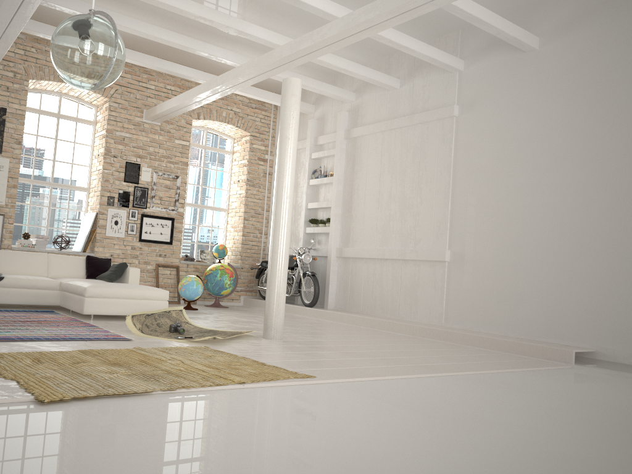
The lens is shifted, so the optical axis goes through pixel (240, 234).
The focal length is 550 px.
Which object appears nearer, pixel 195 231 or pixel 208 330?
pixel 208 330

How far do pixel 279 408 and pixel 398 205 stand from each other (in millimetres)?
6617

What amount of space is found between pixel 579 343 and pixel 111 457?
640 centimetres

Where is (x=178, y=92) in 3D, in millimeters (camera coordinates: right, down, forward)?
(-1244, -2843, 11024)

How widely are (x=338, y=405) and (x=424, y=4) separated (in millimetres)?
4001

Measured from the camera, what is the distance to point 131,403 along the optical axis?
10.2ft

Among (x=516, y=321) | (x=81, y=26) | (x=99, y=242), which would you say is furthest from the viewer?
(x=99, y=242)

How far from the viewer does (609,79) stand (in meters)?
6.73

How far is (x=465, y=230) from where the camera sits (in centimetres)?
817

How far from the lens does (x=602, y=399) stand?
445 centimetres

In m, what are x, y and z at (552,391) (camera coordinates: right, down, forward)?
(2.61, 1.32, 4.60)

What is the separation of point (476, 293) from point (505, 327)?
63cm

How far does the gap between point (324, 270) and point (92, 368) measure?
724 cm

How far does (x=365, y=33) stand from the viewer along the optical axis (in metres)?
6.08

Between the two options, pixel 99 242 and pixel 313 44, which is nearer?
pixel 313 44

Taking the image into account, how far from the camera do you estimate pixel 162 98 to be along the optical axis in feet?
35.5

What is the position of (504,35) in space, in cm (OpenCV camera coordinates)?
(345, -259, 718)

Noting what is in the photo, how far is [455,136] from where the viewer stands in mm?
8475

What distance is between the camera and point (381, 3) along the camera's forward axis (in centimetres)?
562

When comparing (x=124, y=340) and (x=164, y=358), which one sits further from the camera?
(x=124, y=340)

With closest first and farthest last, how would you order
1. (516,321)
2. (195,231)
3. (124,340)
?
(124,340), (516,321), (195,231)

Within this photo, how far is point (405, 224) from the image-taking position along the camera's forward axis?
909 centimetres

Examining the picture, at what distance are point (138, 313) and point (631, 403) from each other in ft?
15.0
